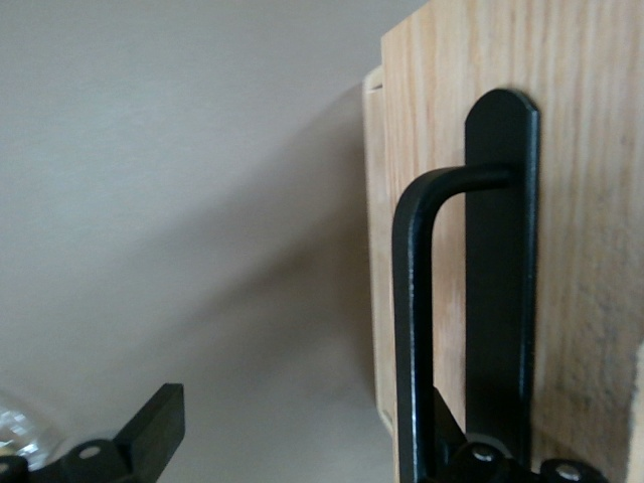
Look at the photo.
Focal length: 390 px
distance camera the spot at (62, 71)

approx. 274 millimetres

How far into the scene is the spot at (348, 145), counting from the camera?

approx. 343 millimetres

Length of the straight line joining the spot at (478, 216) and the spot at (544, 427)?

approx. 65 millimetres

So how far away from us is the spot at (544, 427) in this picture?

approx. 113 millimetres

What's the z-distance of the spot at (54, 258) from the camera?

approx. 296 millimetres

how far apart the spot at (348, 145) and the spot at (268, 355)

approx. 204 millimetres

